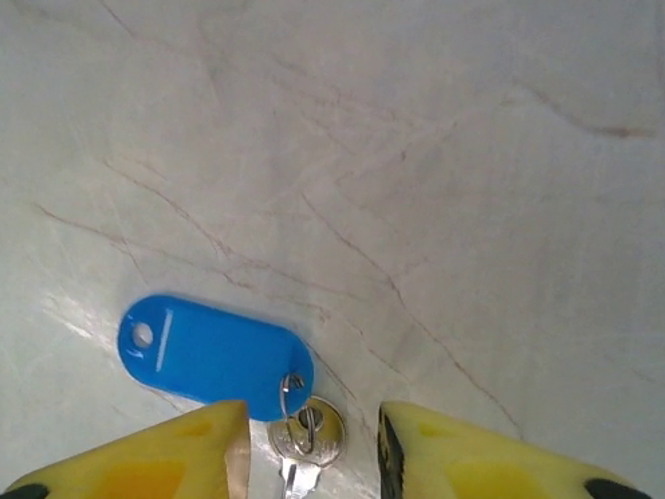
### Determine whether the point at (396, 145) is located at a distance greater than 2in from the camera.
yes

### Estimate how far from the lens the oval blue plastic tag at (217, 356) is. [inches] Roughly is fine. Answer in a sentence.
The camera's distance to the oval blue plastic tag at (217, 356) comes out to 5in.

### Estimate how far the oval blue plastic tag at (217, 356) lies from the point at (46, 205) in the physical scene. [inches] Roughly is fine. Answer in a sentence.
The straight-line distance between the point at (46, 205) and the oval blue plastic tag at (217, 356) is 2in.

